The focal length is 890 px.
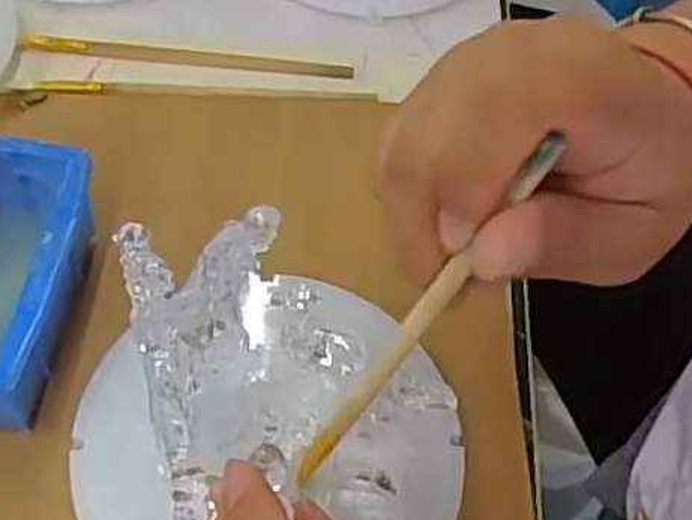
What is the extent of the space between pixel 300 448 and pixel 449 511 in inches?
2.17

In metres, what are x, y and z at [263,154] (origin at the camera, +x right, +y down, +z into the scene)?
(-0.038, -0.048, 0.399)

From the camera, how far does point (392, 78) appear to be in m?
0.42

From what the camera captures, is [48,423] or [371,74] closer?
[48,423]

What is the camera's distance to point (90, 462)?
29.2 cm

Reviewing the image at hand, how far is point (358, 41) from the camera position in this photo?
16.81 inches

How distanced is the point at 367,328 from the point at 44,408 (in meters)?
0.12

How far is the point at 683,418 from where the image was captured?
0.30 meters

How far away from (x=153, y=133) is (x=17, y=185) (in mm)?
88

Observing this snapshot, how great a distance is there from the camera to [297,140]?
39.9 centimetres

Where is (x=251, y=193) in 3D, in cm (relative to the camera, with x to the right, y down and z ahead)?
(-4.3, -3.1, 40.0)

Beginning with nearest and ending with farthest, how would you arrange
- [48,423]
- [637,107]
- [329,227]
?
[637,107] < [48,423] < [329,227]

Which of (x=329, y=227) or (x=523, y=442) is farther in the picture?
(x=329, y=227)

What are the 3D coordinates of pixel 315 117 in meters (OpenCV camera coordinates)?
(-0.014, -0.064, 0.399)

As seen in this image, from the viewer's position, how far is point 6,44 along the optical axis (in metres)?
0.42

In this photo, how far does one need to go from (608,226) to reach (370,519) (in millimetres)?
130

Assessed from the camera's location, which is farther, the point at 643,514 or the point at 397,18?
the point at 397,18

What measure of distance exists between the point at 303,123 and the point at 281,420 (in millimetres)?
154

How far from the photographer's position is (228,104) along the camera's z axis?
400mm

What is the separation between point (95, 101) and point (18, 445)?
163 millimetres

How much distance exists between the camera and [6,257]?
0.33 meters

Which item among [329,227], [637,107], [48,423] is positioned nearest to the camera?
[637,107]

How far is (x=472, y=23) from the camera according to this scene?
17.43 inches
